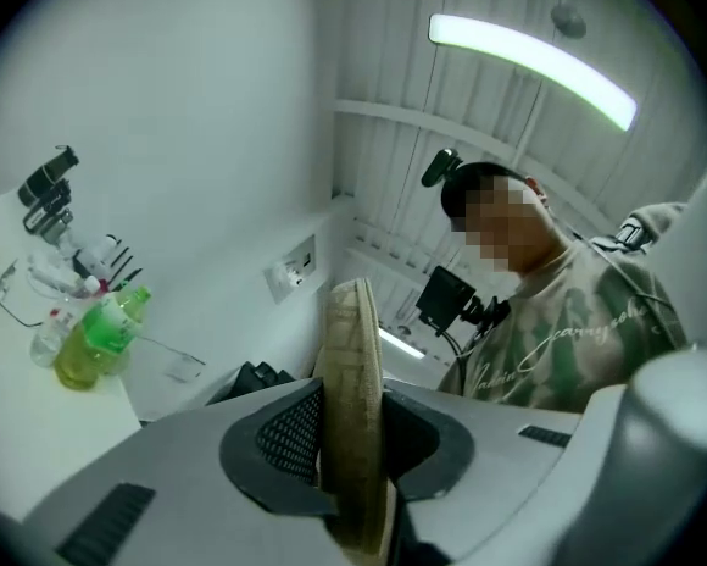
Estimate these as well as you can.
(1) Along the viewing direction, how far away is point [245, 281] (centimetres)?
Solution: 120.7 centimetres
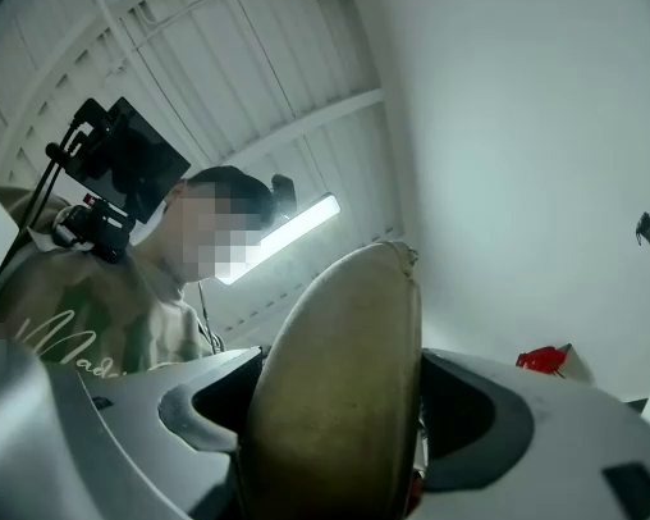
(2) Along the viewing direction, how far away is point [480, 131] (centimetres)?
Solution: 73.4 centimetres
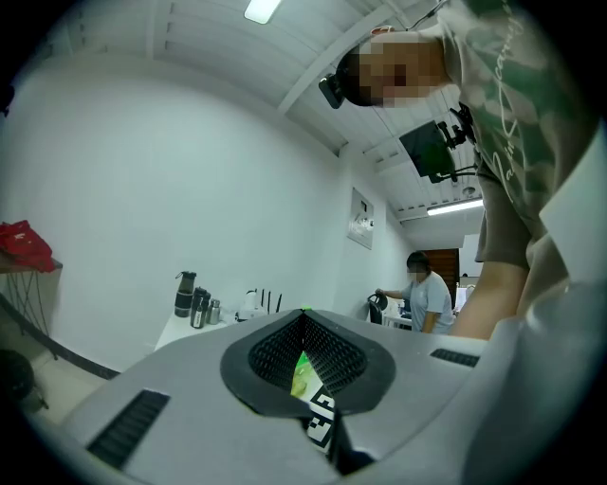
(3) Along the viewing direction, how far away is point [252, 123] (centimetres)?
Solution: 106.7 centimetres
